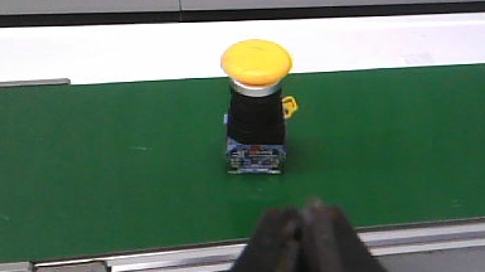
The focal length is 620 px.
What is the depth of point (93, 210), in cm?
33.2
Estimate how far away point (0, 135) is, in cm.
37.7
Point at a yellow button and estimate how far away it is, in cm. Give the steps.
Position in the image: (252, 62)
Endpoints: (221, 62), (291, 62)
Span in pixels = 291 - 221 = 70 px
Actual span ≈ 3.8 cm
Depth = focal length * actual span / span in pixels = 620 * 3.8 / 70 = 33.7 cm
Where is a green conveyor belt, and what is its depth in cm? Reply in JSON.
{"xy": [37, 173], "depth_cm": 35.3}
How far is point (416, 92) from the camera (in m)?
0.436
